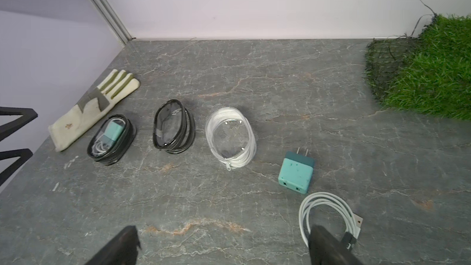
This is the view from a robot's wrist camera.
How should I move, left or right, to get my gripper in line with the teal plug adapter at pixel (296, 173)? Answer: right
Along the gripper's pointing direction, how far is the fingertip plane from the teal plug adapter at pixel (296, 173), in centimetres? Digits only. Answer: 16.4
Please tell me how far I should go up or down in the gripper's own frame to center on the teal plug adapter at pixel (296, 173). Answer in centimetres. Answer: 9.5 down
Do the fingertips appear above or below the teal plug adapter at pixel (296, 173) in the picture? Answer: below
